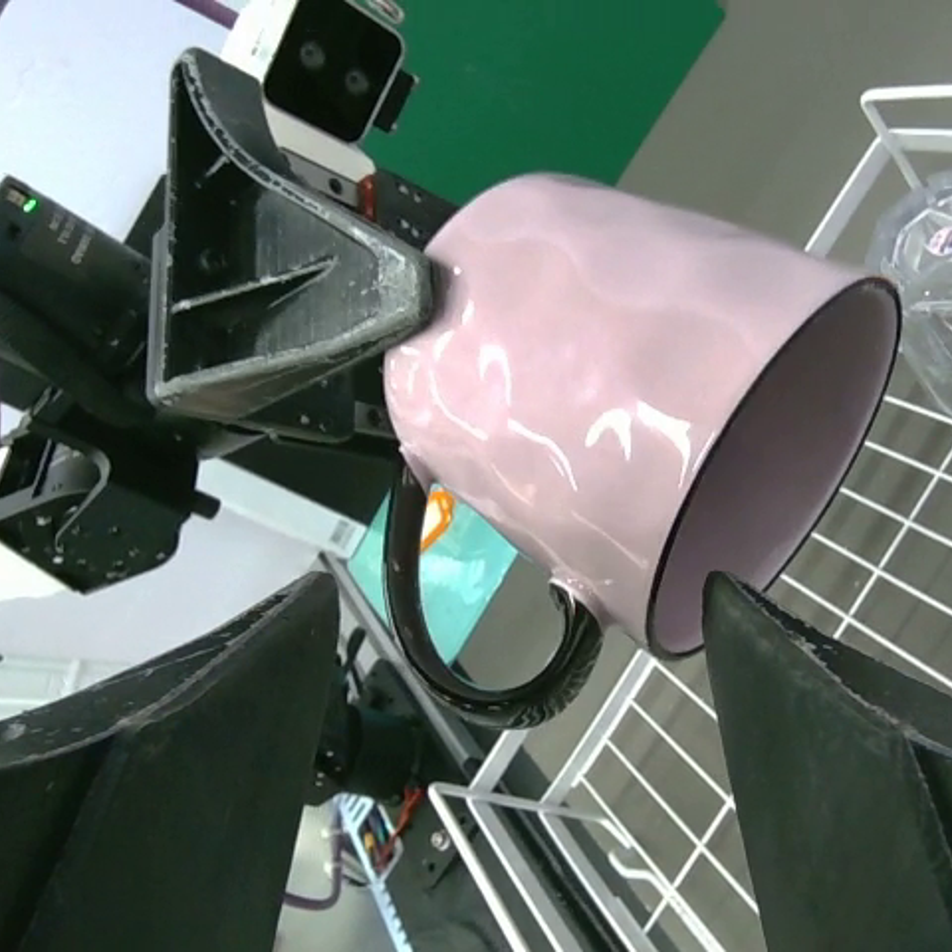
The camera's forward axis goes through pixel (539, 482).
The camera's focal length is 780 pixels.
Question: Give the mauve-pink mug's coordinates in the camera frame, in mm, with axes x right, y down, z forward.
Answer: 17, -17, 132

